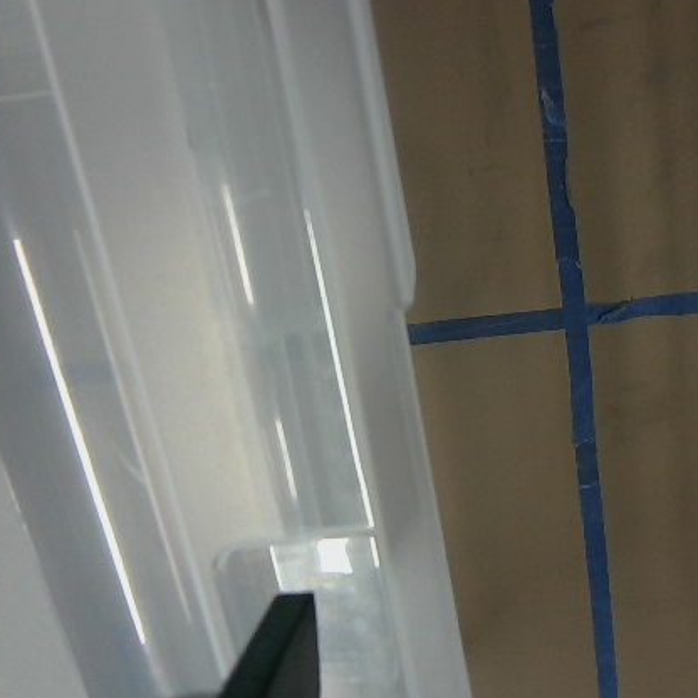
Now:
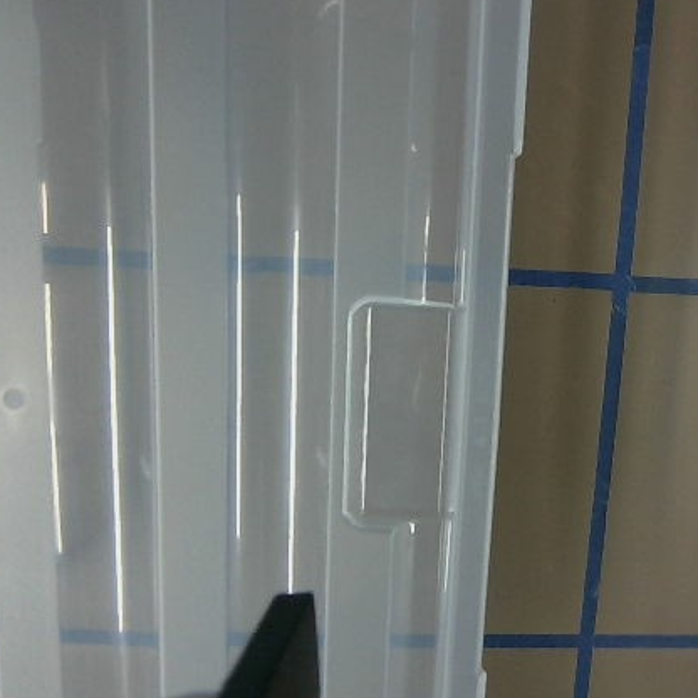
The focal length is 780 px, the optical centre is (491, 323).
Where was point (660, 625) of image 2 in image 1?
out of view
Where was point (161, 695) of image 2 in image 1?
out of view
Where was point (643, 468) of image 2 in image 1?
out of view
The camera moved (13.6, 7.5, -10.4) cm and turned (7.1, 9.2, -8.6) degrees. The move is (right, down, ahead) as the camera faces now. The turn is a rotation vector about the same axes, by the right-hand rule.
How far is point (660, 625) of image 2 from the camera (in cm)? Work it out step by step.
Same point in image 1: out of view, so can't triangulate
Depth by eye ≈ 51.7 cm
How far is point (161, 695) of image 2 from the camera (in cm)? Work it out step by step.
Same point in image 1: out of view, so can't triangulate
Depth by eye ≈ 49.7 cm
